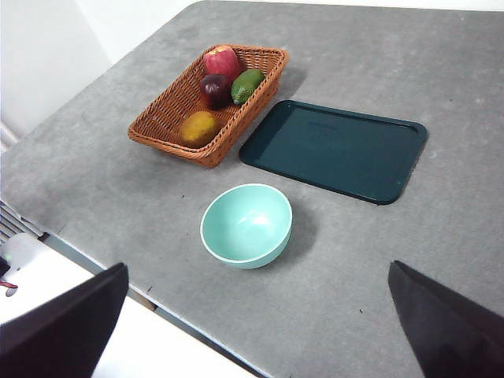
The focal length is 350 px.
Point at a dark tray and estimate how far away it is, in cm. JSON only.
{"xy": [335, 150], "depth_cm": 56.4}
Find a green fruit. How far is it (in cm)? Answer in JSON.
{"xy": [246, 85], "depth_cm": 64.0}
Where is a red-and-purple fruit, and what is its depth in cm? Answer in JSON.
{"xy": [216, 78], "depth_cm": 65.4}
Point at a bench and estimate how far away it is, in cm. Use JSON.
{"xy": [441, 260], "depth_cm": 41.7}
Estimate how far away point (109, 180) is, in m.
0.645
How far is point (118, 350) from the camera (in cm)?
43.9
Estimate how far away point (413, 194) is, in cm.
48.3
